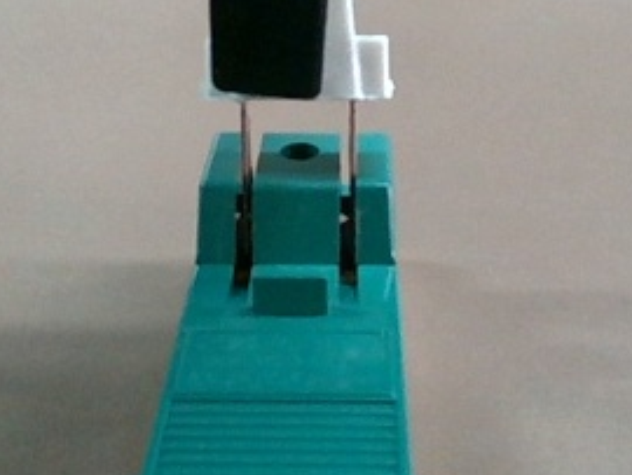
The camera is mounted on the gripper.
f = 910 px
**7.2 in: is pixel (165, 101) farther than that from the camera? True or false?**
True

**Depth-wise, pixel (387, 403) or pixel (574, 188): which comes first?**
Going with pixel (387, 403).

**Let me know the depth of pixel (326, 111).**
12.1 in.

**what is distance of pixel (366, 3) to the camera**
18.1 in or so.

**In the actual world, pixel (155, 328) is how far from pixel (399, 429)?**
Close to 3.7 in.

